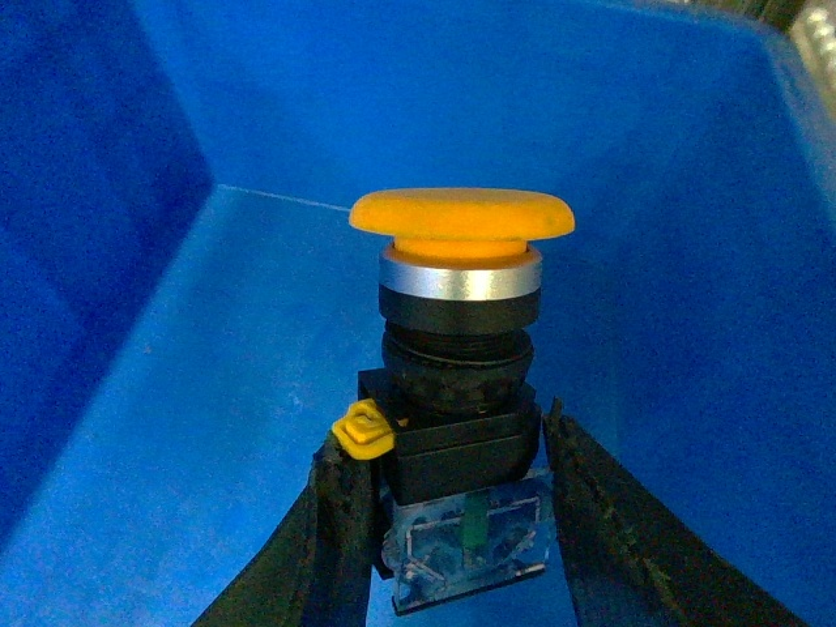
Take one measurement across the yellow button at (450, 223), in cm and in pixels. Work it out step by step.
Real span: about 3.7 cm
Endpoints: (352, 223), (574, 223)
Apparent span = 574 - 352 = 222 px
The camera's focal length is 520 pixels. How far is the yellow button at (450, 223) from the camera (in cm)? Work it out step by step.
Distance from the camera = focal length * real span / apparent span = 520 * 3.7 / 222 = 8.7 cm
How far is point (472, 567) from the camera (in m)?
0.097
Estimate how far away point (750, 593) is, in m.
0.061
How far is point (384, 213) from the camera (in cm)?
8.4
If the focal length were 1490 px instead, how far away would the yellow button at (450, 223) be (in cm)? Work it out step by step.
Distance from the camera = focal length * real span / apparent span = 1490 * 3.7 / 222 = 24.8 cm
